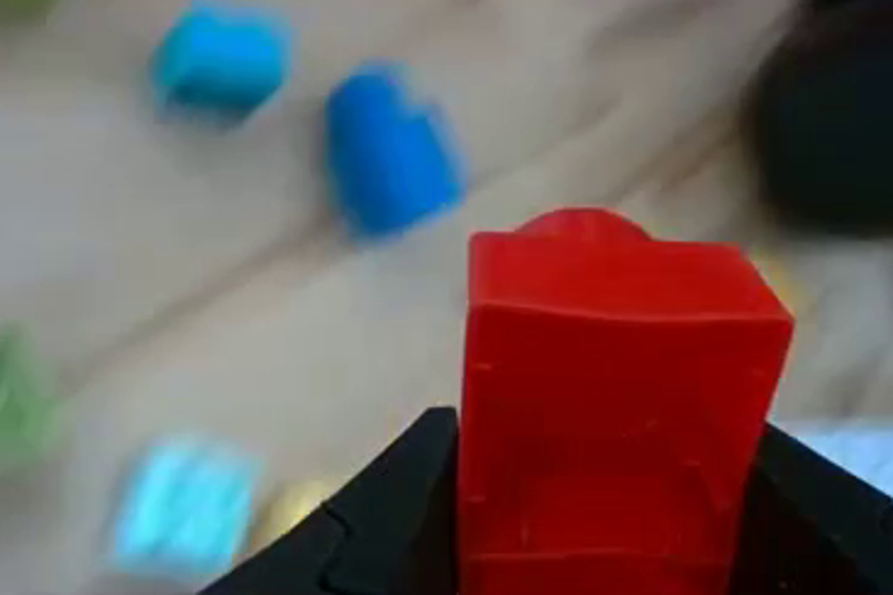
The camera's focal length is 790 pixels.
the blue block at (220, 59) breadth ... 3.9 cm.
the blue block at (220, 59) depth value ... 24.3 cm.
